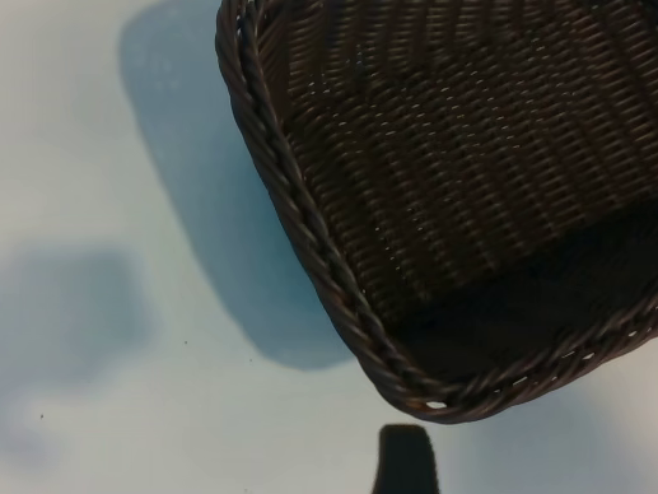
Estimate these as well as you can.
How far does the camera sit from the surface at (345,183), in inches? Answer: 14.1 in.
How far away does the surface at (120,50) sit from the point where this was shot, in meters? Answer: 0.361 m.
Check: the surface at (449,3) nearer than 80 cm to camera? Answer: Yes.
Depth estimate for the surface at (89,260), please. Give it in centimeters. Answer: 32.8 cm.
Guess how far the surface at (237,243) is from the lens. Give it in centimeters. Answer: 34.6 cm.
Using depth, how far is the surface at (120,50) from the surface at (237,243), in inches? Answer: 5.0 in.
